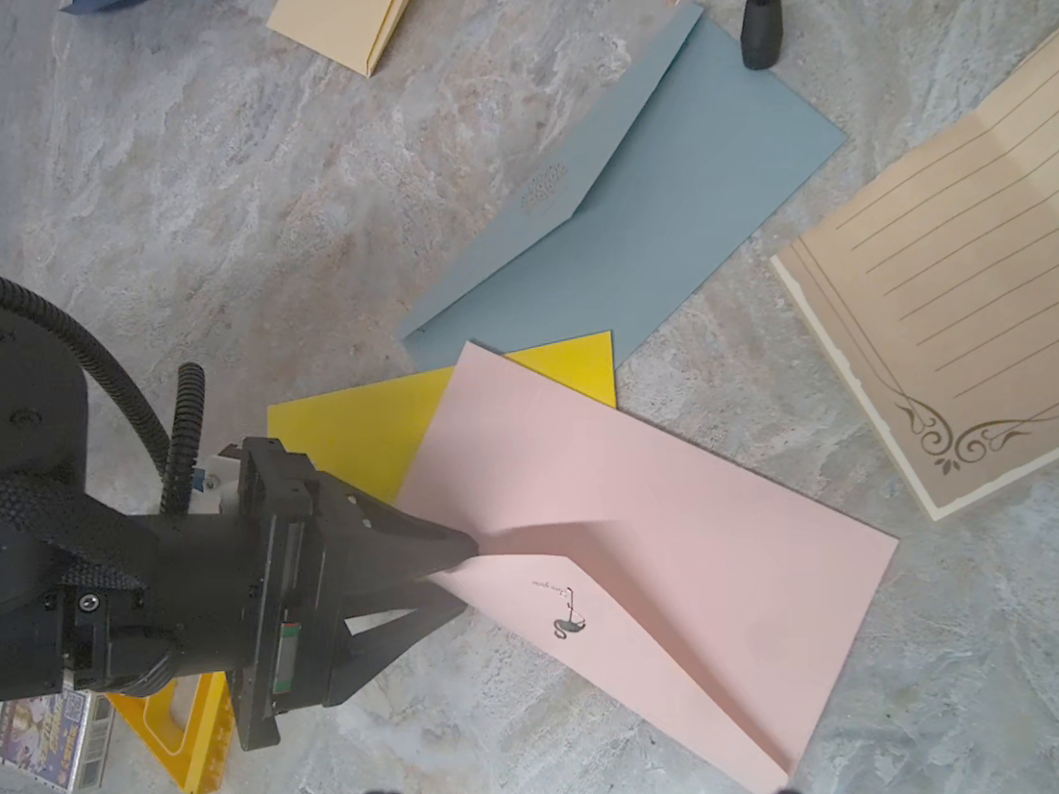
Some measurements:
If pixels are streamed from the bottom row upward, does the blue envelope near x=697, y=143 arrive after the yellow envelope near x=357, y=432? Yes.
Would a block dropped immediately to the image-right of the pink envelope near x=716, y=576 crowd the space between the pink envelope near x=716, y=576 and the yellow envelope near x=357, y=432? No.
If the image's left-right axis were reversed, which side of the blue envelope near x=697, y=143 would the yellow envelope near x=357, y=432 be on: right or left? Right.
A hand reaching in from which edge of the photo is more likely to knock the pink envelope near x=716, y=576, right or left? Right.
